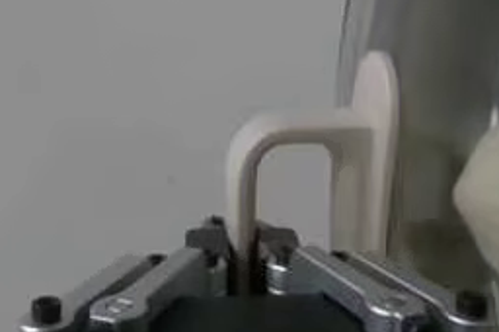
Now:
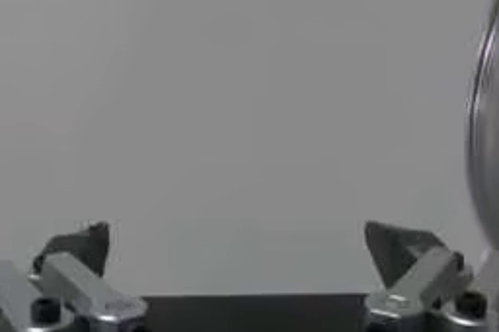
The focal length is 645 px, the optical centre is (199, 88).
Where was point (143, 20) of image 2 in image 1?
[26, 270]
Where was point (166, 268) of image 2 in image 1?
out of view
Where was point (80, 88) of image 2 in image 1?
out of view
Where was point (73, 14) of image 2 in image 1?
out of view
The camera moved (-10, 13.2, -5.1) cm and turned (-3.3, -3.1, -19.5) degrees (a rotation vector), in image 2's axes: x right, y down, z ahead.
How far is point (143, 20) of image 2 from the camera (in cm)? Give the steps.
Same point in image 1: (26, 270)
Lens distortion: small
Without the rotation = (26, 270) rotated by (3.3, 3.1, 19.5) degrees = (21, 169)
Shift in y = 169 − 20 = 149 px
Pixels from centre = 169 − 88 = 81 px
Depth = (focal length × move down − pixels from centre × move ahead) / shift = (645 × 13.2 − 81 × (-5.1)) / 149 = (8514 − (-413.1)) / 149 = 8927.1 / 149 = 59.9 cm
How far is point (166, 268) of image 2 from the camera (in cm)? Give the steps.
Same point in image 1: out of view, so can't triangulate
Estimated depth ≈ 64.6 cm
